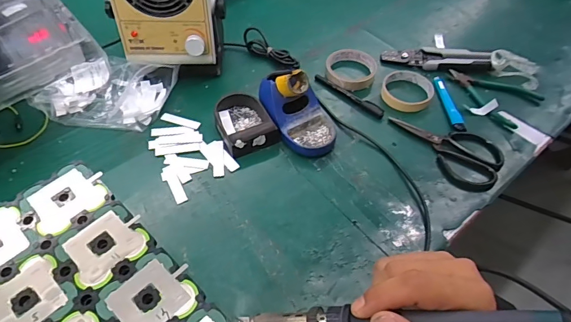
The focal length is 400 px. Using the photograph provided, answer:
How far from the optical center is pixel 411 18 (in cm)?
78.0

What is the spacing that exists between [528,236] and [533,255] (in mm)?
96

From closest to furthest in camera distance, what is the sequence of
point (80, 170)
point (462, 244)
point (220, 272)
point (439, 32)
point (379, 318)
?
point (379, 318) → point (80, 170) → point (220, 272) → point (439, 32) → point (462, 244)

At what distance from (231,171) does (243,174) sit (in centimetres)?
1.8

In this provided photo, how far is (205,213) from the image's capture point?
0.527 metres

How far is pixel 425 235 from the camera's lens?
0.510 meters

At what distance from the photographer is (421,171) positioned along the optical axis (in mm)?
567

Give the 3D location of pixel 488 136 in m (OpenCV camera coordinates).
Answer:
(0.310, -0.037, 0.609)

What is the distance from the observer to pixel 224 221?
0.520m

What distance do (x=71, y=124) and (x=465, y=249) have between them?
1237 millimetres

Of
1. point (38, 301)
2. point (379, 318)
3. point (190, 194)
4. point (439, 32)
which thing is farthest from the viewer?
point (439, 32)

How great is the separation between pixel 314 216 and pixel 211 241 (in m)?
0.135

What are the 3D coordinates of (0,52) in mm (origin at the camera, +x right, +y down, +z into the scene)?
(-409, -156, 572)

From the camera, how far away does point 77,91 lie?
0.638 metres

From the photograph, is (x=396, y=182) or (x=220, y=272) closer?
(x=220, y=272)

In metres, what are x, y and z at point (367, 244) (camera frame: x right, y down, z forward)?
(0.103, 0.106, 0.502)

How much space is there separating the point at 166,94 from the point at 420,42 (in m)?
0.464

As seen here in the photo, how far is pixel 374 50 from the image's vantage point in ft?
2.369

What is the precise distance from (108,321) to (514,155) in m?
0.562

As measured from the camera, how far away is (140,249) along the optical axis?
0.345 m

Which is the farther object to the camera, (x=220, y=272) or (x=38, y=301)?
(x=220, y=272)

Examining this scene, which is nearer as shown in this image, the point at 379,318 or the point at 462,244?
the point at 379,318

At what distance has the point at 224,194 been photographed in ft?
1.788
